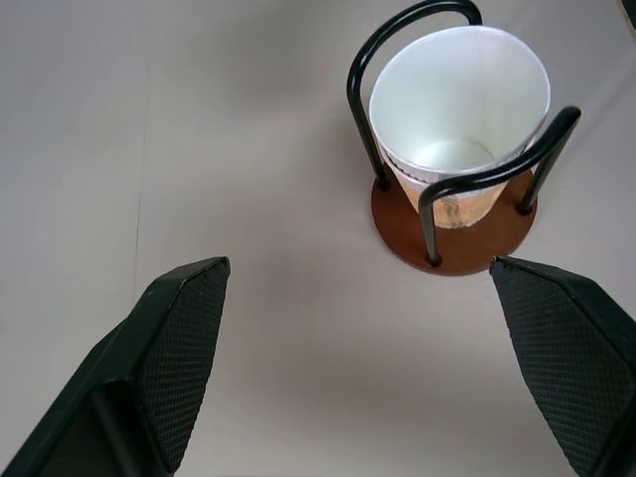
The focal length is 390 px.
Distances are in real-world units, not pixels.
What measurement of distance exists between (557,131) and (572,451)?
117 mm

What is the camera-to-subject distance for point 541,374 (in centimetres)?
8.0

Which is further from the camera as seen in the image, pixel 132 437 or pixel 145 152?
pixel 145 152

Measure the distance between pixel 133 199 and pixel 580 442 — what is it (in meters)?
0.356

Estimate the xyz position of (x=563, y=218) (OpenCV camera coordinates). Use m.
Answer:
(0.152, -0.014, 0.241)

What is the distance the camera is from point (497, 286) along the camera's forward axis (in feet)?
0.328

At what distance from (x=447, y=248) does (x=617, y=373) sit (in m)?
0.195

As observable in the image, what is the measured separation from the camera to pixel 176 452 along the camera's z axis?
0.230 ft

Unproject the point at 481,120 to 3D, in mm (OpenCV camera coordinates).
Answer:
(94, -70, 226)

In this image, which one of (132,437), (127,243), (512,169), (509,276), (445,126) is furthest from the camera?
(127,243)

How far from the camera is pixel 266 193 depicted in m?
0.306

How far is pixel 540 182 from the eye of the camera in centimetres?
20.9

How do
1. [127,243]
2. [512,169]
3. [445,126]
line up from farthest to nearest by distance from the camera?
1. [127,243]
2. [445,126]
3. [512,169]

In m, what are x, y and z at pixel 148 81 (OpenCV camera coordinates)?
(-0.165, -0.154, 0.376)

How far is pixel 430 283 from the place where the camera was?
25.4 centimetres

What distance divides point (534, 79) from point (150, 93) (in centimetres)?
33.4

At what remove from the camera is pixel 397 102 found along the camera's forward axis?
8.12 inches

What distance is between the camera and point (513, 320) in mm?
92

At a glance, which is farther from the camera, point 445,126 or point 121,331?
point 445,126

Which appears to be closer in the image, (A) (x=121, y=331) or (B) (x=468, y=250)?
(A) (x=121, y=331)

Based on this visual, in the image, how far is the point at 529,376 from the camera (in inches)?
3.34

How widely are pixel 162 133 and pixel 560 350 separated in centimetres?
35.9
